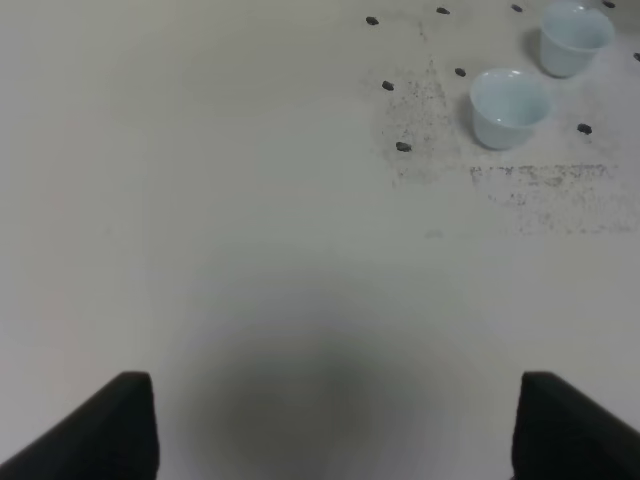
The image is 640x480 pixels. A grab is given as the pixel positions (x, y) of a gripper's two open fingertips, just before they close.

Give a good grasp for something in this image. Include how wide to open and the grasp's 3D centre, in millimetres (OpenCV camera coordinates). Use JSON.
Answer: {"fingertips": [[446, 109], [553, 147]], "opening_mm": 78, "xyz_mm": [122, -81, 429]}

